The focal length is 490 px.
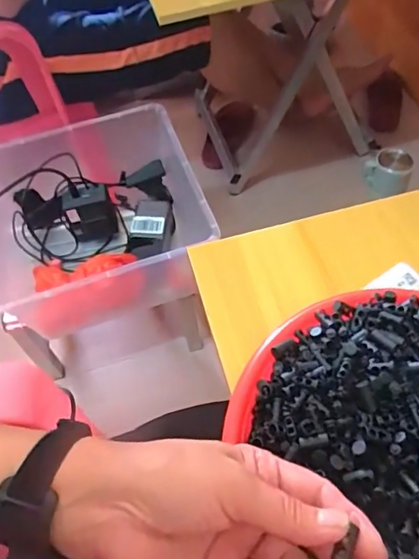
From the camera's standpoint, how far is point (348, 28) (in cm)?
132.6

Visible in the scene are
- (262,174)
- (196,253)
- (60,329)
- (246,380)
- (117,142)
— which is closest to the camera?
(246,380)

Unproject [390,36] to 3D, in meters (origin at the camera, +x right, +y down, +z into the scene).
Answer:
(0.509, -0.683, 1.332)

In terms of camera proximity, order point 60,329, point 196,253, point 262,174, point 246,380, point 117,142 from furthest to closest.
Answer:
point 262,174 > point 117,142 > point 60,329 > point 196,253 > point 246,380

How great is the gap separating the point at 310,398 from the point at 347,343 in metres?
0.05

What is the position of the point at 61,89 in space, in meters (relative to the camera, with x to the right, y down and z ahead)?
(-0.250, -0.321, 0.819)

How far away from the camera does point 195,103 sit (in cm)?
130.4

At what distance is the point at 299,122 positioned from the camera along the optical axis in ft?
3.83

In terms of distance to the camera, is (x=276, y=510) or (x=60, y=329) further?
(x=60, y=329)

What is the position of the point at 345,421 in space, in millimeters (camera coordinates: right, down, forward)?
(86, 89, 316)

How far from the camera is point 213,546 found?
267mm

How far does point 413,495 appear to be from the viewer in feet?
0.96

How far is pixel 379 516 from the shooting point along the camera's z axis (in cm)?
29.4

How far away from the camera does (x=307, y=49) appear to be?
0.88 m

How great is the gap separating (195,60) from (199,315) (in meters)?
0.48

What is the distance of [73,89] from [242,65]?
651 millimetres

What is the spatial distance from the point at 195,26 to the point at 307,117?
414 mm

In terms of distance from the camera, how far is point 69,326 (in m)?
0.71

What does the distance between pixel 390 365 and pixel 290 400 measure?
0.07 metres

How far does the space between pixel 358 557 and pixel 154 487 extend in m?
0.10

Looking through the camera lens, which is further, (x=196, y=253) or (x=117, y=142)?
(x=117, y=142)

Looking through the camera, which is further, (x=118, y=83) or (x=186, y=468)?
(x=118, y=83)

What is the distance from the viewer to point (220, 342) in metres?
0.51
